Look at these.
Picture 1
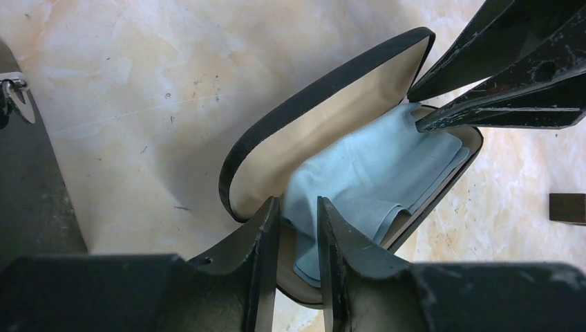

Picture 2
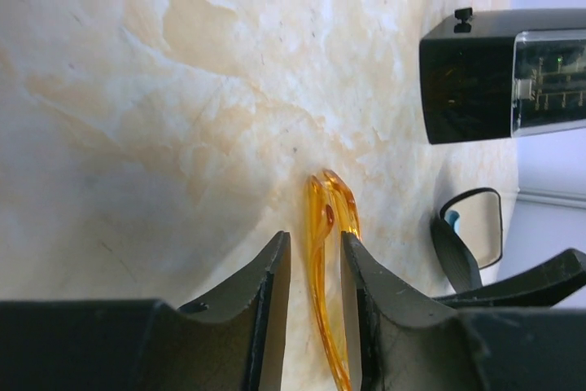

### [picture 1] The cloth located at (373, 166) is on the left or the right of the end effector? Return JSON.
{"estimate": "right"}

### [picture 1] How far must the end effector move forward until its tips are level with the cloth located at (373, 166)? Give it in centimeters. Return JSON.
{"estimate_cm": 3.5}

